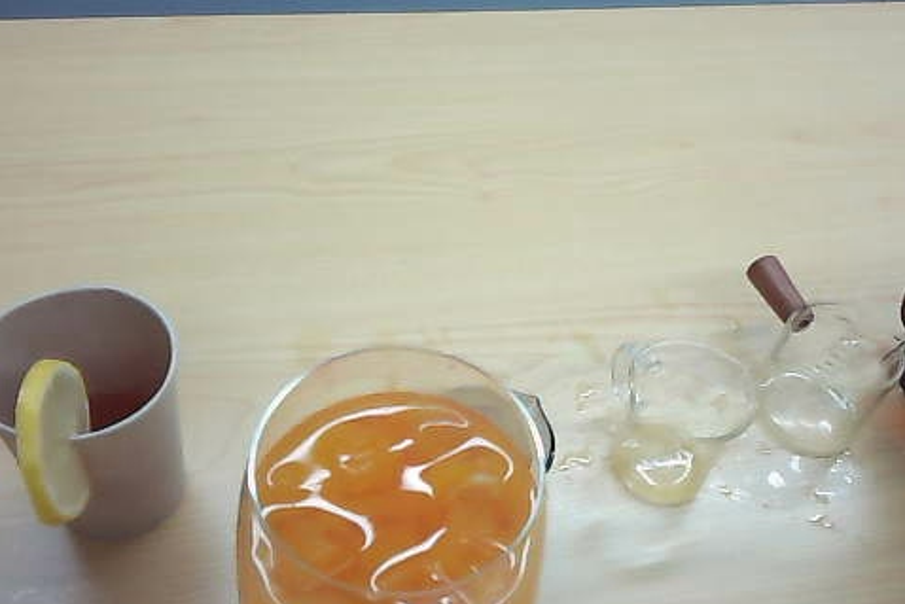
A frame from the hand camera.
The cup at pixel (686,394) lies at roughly 0.47 metres from the camera.
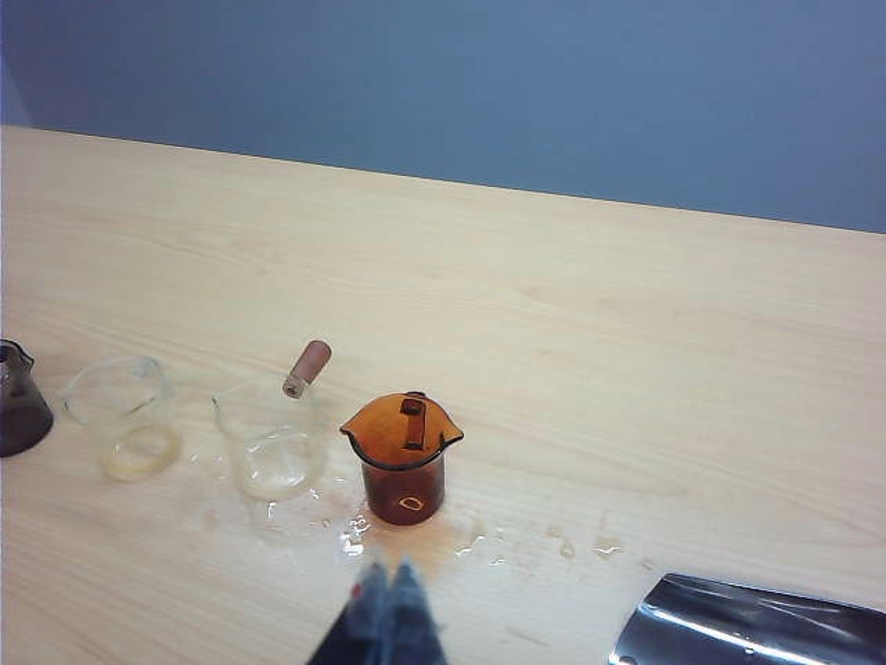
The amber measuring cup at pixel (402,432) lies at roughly 0.39 metres from the camera.
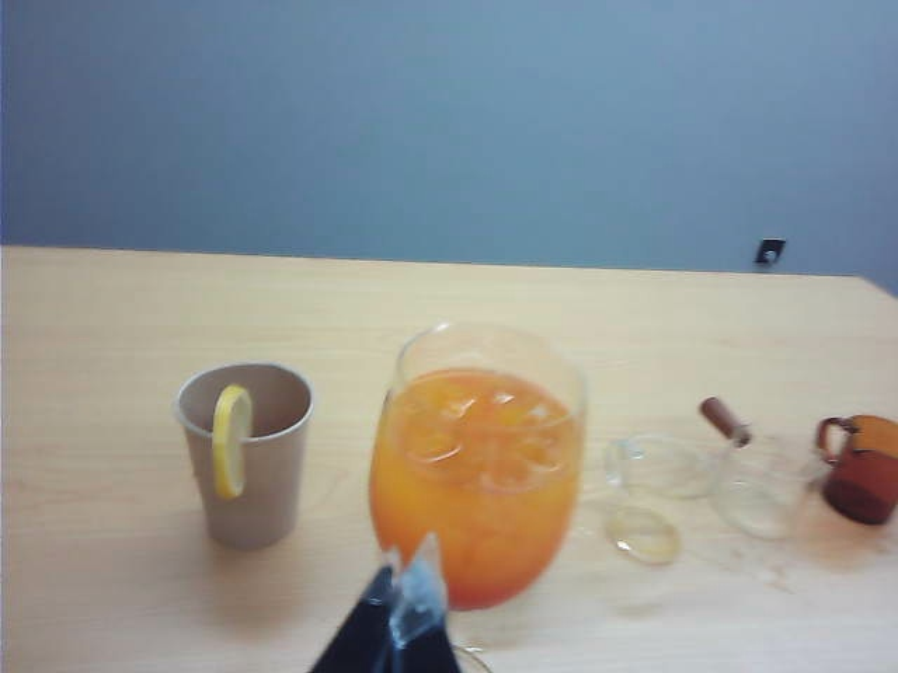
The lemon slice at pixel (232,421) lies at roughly 0.31 metres from the camera.
